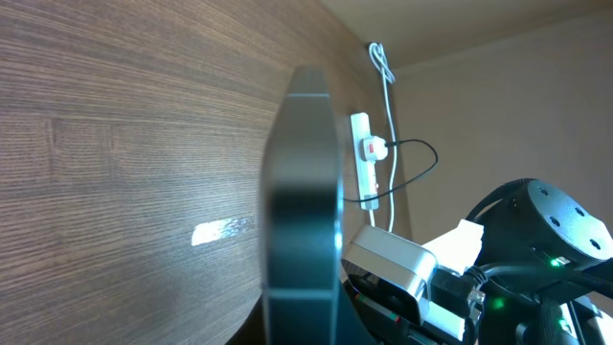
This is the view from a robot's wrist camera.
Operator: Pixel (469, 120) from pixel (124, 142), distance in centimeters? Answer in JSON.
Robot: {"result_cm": 93.7}
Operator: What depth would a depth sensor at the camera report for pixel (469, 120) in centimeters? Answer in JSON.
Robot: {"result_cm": 92.2}
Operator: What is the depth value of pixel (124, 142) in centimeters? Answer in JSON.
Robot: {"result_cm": 23.8}
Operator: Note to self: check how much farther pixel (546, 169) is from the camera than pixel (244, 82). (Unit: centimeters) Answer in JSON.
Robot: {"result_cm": 46.4}
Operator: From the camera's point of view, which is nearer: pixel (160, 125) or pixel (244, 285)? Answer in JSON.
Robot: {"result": "pixel (160, 125)"}
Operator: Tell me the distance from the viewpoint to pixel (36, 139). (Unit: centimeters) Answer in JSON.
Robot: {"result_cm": 19.1}
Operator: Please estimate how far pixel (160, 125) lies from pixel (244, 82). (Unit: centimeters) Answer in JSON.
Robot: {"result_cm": 13.3}
